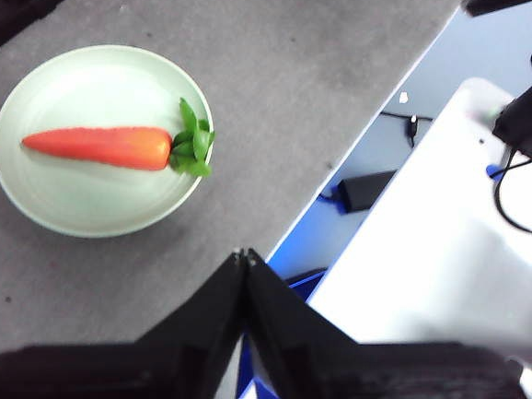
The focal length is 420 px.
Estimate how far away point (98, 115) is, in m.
0.420
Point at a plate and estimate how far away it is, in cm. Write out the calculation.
Location: (97, 86)
Endpoints: (77, 235), (123, 46)
Apparent span = sqrt((123 - 77)**2 + (235 - 46)**2) = 195 px
Actual span ~ 19.4 cm
Distance from the camera = focal length * actual span / apparent span = 420 * 19.4 / 195 = 41.8 cm
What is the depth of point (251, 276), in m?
0.110
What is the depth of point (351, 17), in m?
0.511
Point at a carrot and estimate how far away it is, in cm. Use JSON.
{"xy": [133, 147], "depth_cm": 38.4}
